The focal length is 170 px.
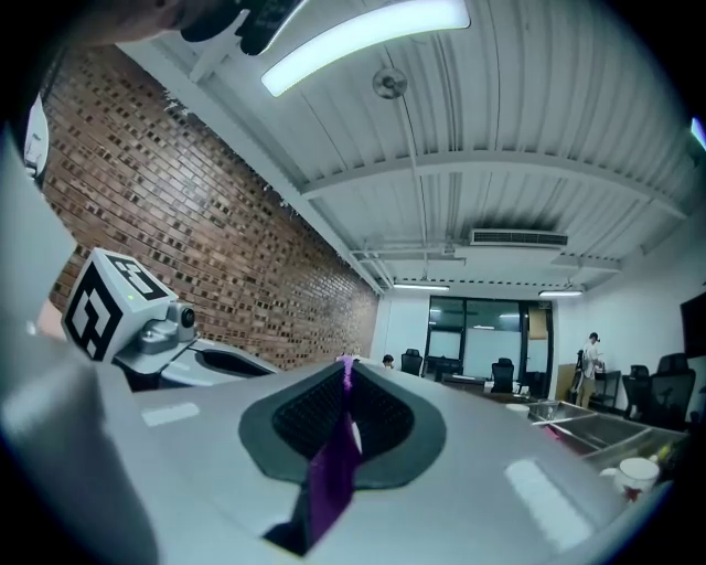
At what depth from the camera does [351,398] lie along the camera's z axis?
0.092m

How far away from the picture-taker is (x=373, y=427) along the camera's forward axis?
0.068 metres

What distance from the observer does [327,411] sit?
0.076m

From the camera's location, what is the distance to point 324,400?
75mm

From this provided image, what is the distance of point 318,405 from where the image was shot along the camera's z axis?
7.0 centimetres
